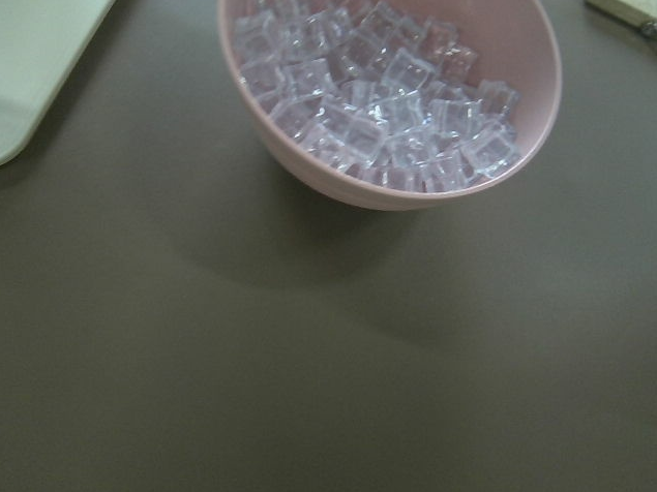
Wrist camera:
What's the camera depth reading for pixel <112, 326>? 269mm
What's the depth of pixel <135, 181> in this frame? 302mm
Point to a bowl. <364, 192>
